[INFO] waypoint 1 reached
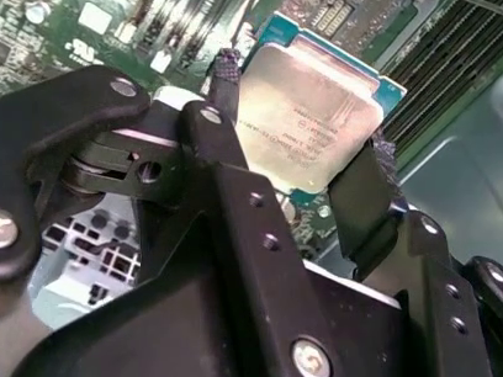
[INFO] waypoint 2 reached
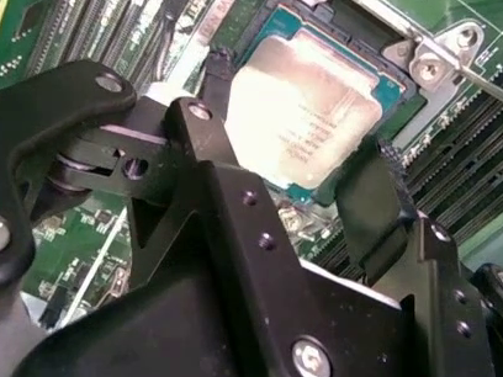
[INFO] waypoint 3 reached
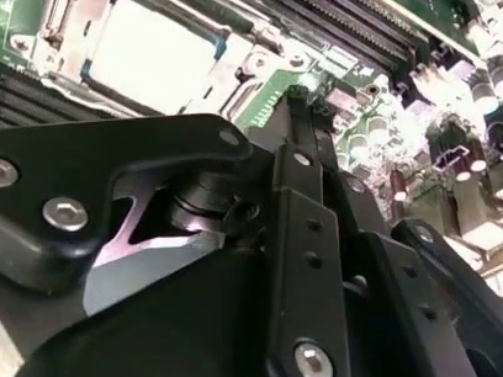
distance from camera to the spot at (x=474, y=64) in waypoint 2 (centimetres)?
14 cm
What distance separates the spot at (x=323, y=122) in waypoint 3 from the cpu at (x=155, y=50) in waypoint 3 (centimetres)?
7 cm
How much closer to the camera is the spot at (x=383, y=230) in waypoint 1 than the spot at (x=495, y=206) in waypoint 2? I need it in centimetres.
4 cm
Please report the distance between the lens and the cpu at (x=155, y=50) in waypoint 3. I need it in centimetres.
18 cm
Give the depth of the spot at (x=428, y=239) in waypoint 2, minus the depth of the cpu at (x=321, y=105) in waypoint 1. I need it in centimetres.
-3 cm
